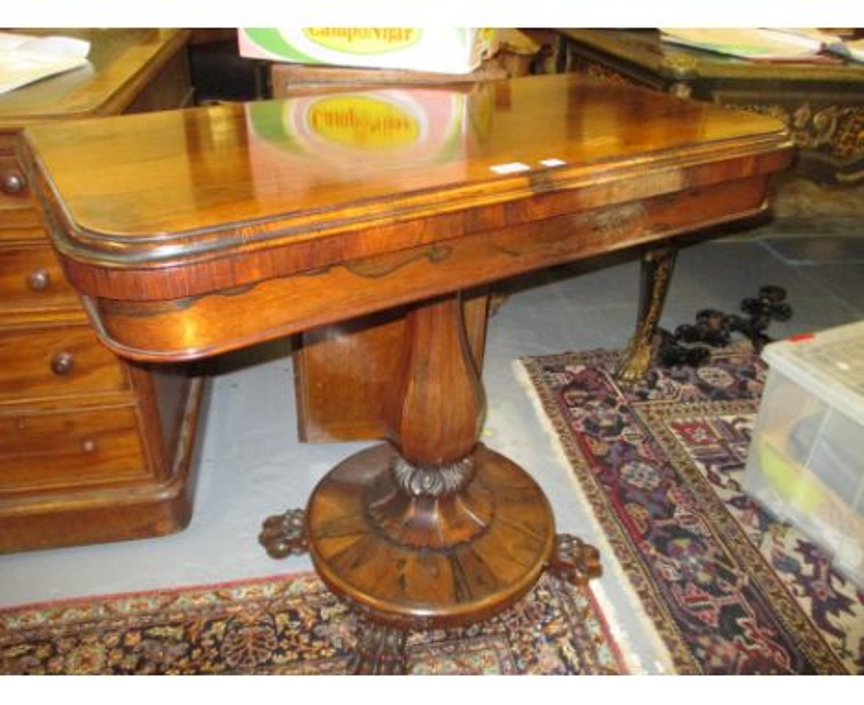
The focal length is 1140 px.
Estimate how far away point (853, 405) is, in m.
2.012
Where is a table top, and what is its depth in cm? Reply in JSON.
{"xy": [355, 165], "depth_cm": 140.4}
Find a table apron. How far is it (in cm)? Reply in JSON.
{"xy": [405, 275], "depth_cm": 136.2}
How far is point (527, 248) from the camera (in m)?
1.435
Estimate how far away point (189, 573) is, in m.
2.054
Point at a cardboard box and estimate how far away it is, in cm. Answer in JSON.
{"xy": [373, 47], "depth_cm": 185.6}
